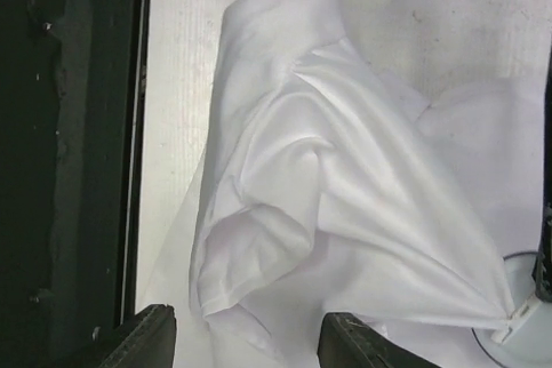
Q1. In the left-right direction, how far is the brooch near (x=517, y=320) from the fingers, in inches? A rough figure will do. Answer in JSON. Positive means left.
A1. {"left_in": -4}

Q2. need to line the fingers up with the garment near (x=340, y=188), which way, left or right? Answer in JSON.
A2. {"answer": "right"}

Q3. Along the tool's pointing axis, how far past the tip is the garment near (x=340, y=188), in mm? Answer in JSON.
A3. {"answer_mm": 47}

